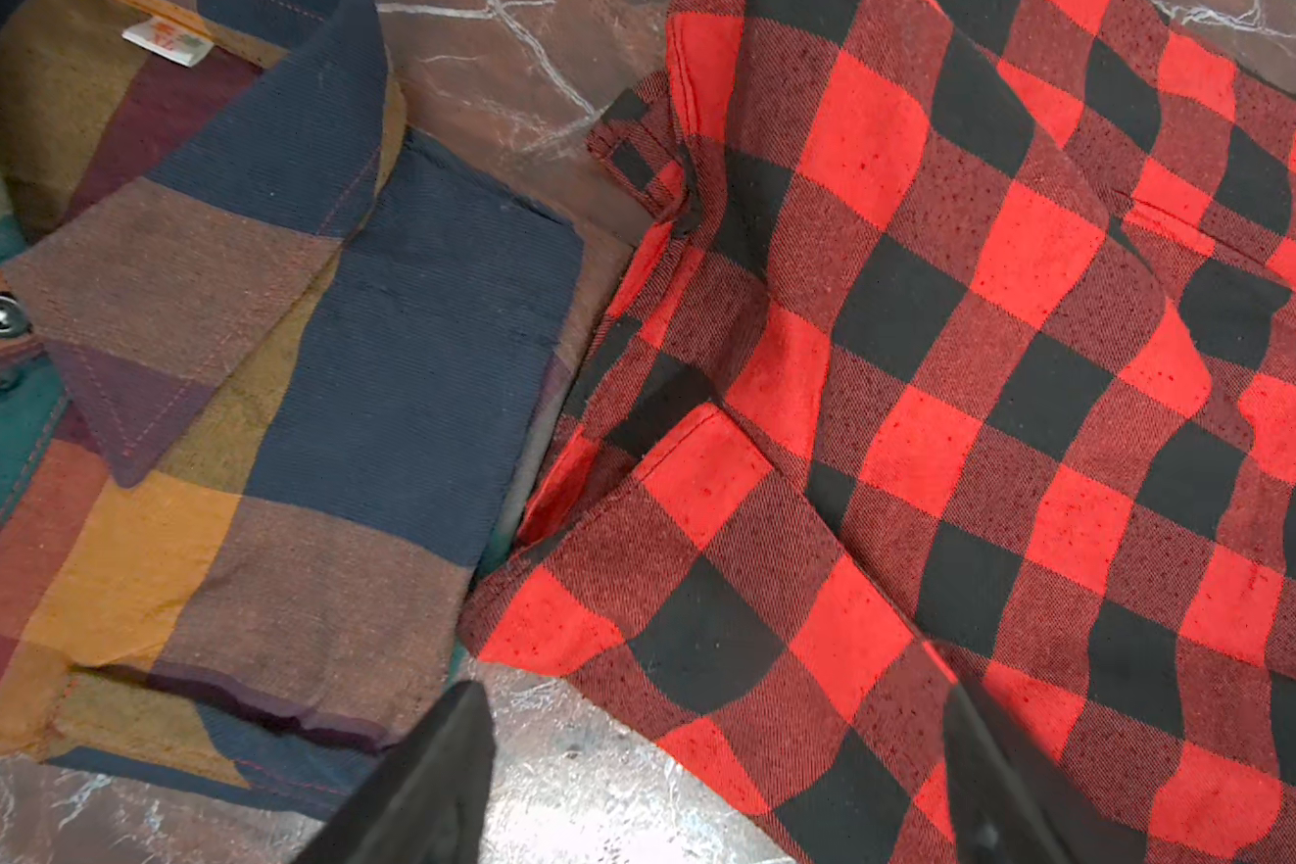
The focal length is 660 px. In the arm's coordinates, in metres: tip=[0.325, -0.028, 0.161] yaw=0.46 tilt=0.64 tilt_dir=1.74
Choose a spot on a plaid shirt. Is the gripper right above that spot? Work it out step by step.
Plaid shirt: at (138, 521)
Where the gripper would land: (636, 574)
Offset right in the image ≈ -0.142 m
Offset up in the image ≈ 0.018 m
Image right, in the arm's axes = (cos(yaw), sin(yaw)) = (cos(0.46), sin(0.46)) = (0.896, 0.444)
Image up, in the arm's axes = (-sin(yaw), cos(yaw)) = (-0.444, 0.896)
Move = offset right × image right + offset up × image up = -0.142 × (0.896, 0.444) + 0.018 × (-0.444, 0.896) = (-0.135, -0.047) m
Target = tip + move = (0.325, -0.028) + (-0.135, -0.047) = (0.190, -0.075) m
Length of the move = √((-0.135)² + (-0.047)²) = 0.143 m
Lined up (within 0.02 m)? 0.143 ≥ 0.02, so no
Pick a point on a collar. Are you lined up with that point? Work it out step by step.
Collar: at (151, 292)
Where the gripper would land: (636, 574)
Offset right in the image ≈ -0.140 m
Offset up in the image ≈ 0.080 m
Image right, in the arm's axes = (cos(yaw), sin(yaw)) = (cos(0.46), sin(0.46)) = (0.896, 0.444)
Image up, in the arm's axes = (-sin(yaw), cos(yaw)) = (-0.444, 0.896)
Move = offset right × image right + offset up × image up = -0.140 × (0.896, 0.444) + 0.080 × (-0.444, 0.896) = (-0.161, 0.010) m
Target = tip + move = (0.325, -0.028) + (-0.161, 0.010) = (0.164, -0.018) m
Length of the move = √((-0.161)² + 0.010²) = 0.161 m
Lined up (within 0.02 m)? 0.161 ≥ 0.02, so no
